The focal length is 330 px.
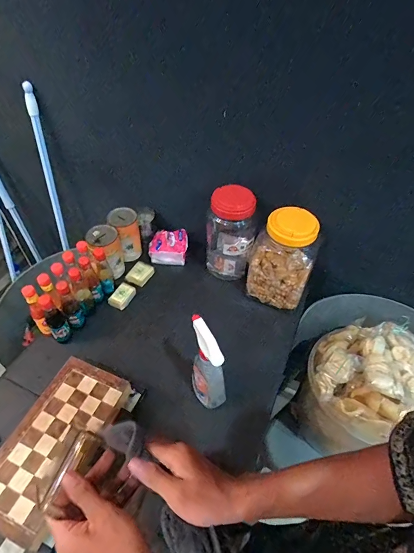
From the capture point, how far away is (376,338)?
0.75 meters

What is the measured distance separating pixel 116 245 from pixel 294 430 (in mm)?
748

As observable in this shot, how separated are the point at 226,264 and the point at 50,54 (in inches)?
28.85

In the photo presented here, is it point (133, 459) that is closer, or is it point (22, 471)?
point (133, 459)

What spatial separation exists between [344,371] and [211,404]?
29.4 cm

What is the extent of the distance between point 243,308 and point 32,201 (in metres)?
0.94

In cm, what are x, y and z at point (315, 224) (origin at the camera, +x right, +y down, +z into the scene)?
(25.3, -12.0, 77.3)

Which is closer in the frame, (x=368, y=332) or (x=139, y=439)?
(x=139, y=439)

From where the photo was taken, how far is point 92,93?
3.016 feet

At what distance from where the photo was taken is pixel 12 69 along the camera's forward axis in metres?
0.96

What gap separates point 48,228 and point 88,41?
0.79 meters

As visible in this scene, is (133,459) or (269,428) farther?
(269,428)

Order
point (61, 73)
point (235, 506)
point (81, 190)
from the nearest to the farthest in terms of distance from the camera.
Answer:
point (235, 506)
point (61, 73)
point (81, 190)

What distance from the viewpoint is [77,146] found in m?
1.09

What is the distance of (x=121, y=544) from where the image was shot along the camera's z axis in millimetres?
330

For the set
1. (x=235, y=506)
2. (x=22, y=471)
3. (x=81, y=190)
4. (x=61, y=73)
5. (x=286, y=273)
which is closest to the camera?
(x=235, y=506)

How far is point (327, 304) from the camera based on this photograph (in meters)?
0.97

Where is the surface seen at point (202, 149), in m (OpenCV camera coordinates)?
(-0.010, -0.310, 0.811)

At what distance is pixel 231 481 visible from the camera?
0.37 meters

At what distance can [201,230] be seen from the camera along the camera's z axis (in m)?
1.02

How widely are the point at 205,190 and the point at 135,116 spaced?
264 millimetres

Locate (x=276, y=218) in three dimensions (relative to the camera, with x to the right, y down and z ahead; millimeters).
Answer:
(157, -131, 755)

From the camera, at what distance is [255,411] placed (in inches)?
39.93
